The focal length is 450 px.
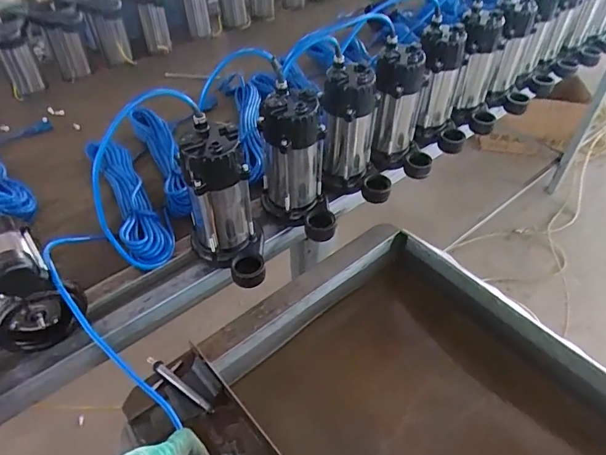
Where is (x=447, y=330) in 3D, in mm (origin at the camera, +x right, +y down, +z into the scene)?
(328, 234, 1026)

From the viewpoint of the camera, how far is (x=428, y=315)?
3.371 feet

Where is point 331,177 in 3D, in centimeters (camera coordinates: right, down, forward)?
(5.8, -10.0, 91.4)

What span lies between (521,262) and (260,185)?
1401 mm

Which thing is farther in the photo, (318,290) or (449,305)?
(449,305)

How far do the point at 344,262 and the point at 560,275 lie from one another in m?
1.35

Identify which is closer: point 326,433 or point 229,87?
point 326,433

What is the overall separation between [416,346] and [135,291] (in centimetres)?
49.7

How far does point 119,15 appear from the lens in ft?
3.93

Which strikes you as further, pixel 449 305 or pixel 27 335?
pixel 449 305

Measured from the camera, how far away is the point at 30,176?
40.94 inches

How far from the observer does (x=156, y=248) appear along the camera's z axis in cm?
78.4

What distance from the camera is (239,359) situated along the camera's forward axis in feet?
2.33

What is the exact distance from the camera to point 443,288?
979 millimetres

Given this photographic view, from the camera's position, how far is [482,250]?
192.3 centimetres

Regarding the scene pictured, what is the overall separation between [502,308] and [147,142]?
842mm

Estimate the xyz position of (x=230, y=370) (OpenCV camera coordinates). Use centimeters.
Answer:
(-11.4, 22.3, 70.7)

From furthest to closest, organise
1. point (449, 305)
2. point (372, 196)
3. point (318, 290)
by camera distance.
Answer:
1. point (449, 305)
2. point (372, 196)
3. point (318, 290)

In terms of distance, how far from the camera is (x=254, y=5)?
152.6 centimetres

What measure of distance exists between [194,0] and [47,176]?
0.68 meters

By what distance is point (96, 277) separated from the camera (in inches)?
31.31

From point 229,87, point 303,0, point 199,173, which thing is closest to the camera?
point 199,173

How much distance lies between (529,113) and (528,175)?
1.036 feet
